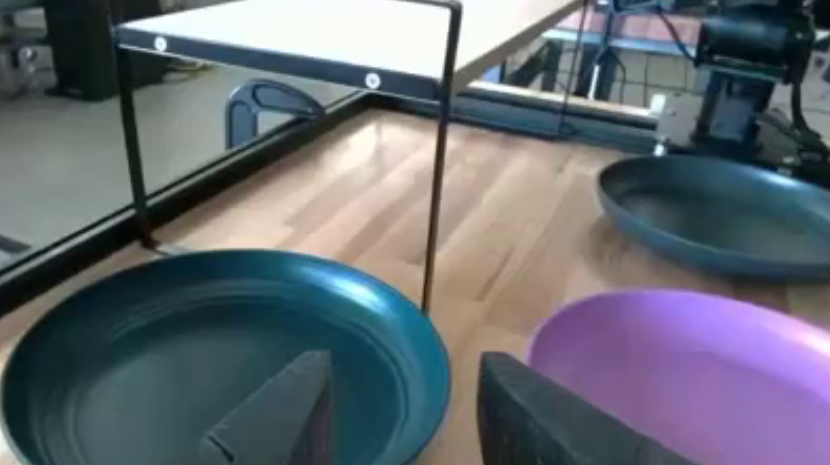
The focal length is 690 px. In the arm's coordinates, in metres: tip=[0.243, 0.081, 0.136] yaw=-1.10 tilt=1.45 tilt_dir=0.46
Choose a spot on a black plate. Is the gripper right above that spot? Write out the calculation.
Black plate: pixel (140, 362)
Where the gripper would land: below the image
Error right in the image ~ -0.112 m
Error up in the image ~ 0.196 m
Image right, in the arm's axes = (cos(yaw), sin(yaw)) = (cos(-1.10), sin(-1.10)) = (0.454, -0.891)
Image up, in the arm's axes = (-sin(yaw), cos(yaw)) = (0.891, 0.454)
Move = error right * image right + error up * image up = -0.112 * (0.454, -0.891) + 0.196 * (0.891, 0.454) = (0.124, 0.189) m
Goal = tip + move = (0.243, 0.081) + (0.124, 0.189) = (0.367, 0.270) m
Distance to move = sqrt(0.124**2 + 0.189**2) = 0.226 m
Lined up (within 0.02 m)? 0.226 >= 0.02, so no
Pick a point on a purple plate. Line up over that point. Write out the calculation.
Purple plate: pixel (748, 388)
Where the gripper would land: below the image
Error right in the image ~ 0.205 m
Error up in the image ~ 0.200 m
Image right, in the arm's axes = (cos(yaw), sin(yaw)) = (cos(-1.10), sin(-1.10)) = (0.454, -0.891)
Image up, in the arm's axes = (-sin(yaw), cos(yaw)) = (0.891, 0.454)
Move = error right * image right + error up * image up = 0.205 * (0.454, -0.891) + 0.200 * (0.891, 0.454) = (0.271, -0.092) m
Goal = tip + move = (0.243, 0.081) + (0.271, -0.092) = (0.514, -0.011) m
Distance to move = sqrt(0.271**2 + (-0.092)**2) = 0.286 m
Lined up before the move (within 0.02 m)? 0.286 >= 0.02, so no
